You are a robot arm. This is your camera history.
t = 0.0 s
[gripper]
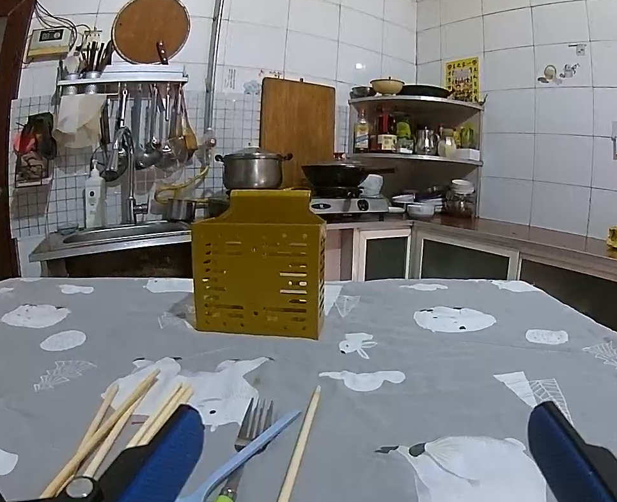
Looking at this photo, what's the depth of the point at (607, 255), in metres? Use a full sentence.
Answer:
The point at (607, 255) appears at a camera distance of 1.02 meters.
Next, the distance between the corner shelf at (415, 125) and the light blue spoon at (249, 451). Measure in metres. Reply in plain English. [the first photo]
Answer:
Straight-line distance, the corner shelf at (415, 125) to the light blue spoon at (249, 451): 2.19 meters.
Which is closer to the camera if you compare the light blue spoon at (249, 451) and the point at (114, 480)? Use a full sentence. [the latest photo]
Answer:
Of the light blue spoon at (249, 451) and the point at (114, 480), the shallower in depth is the point at (114, 480).
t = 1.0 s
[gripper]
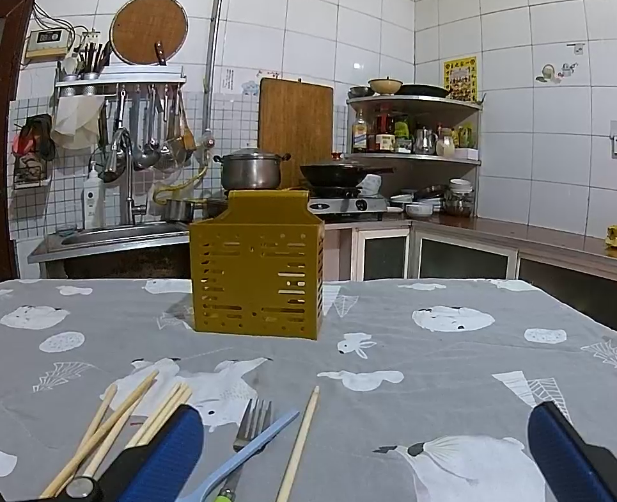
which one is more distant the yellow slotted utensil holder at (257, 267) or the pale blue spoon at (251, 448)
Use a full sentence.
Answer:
Of the pair the yellow slotted utensil holder at (257, 267) and the pale blue spoon at (251, 448), the one farther out is the yellow slotted utensil holder.
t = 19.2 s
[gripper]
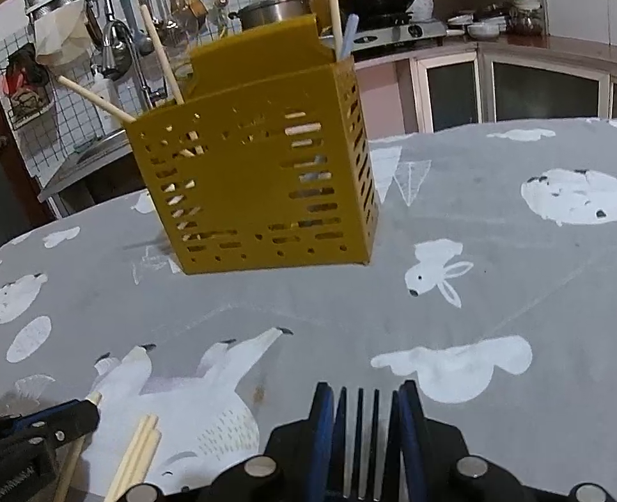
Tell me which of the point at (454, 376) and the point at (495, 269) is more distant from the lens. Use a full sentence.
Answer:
Ranking the point at (454, 376) and the point at (495, 269) by depth, the farther comes out as the point at (495, 269).
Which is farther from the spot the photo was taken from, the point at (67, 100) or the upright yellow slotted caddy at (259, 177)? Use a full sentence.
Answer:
Comparing how far the point at (67, 100) and the upright yellow slotted caddy at (259, 177) are from the camera, the farther is the point at (67, 100).
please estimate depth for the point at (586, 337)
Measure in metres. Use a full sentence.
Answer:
In this image, the depth of the point at (586, 337) is roughly 0.16 meters.
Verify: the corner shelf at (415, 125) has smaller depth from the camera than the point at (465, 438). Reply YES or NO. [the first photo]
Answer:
NO
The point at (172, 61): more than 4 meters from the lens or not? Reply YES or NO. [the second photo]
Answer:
NO
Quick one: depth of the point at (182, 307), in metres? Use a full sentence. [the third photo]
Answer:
The point at (182, 307) is at a depth of 0.27 meters.
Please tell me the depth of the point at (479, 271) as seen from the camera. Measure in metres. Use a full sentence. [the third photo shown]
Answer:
The picture puts the point at (479, 271) at a depth of 0.22 meters.
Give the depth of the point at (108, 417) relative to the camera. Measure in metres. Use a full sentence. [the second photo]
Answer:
From where the picture was taken, the point at (108, 417) is about 0.27 meters away.
